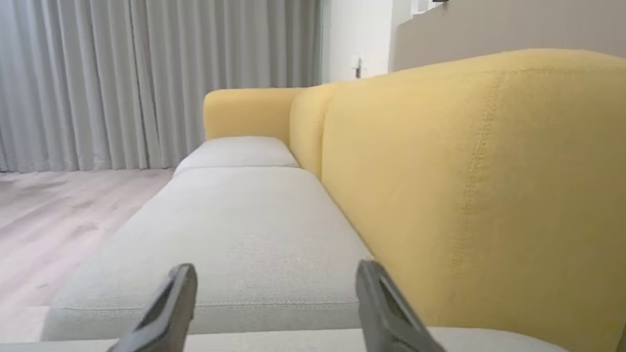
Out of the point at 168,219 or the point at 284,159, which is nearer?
the point at 168,219

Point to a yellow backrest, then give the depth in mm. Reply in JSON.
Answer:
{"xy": [495, 186], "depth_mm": 523}

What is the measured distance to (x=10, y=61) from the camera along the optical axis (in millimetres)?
3253

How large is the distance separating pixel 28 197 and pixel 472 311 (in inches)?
112.88

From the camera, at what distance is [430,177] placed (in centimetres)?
60.2

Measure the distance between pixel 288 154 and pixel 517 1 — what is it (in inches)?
47.10

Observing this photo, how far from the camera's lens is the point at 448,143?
0.57 meters

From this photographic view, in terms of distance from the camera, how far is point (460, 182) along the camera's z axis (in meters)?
0.54

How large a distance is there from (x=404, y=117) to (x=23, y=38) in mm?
3754

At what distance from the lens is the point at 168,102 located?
3.53 meters

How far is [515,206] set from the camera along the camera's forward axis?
52.4 centimetres

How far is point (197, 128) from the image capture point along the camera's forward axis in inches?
141.70

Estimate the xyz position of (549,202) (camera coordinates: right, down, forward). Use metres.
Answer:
(0.295, 0.035, 0.525)

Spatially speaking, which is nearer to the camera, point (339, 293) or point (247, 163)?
point (339, 293)

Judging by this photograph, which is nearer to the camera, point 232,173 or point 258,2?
point 232,173

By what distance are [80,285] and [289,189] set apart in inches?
26.55

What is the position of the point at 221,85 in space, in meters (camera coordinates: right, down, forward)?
(-0.809, -0.784, 3.576)

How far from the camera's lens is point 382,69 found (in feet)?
6.21
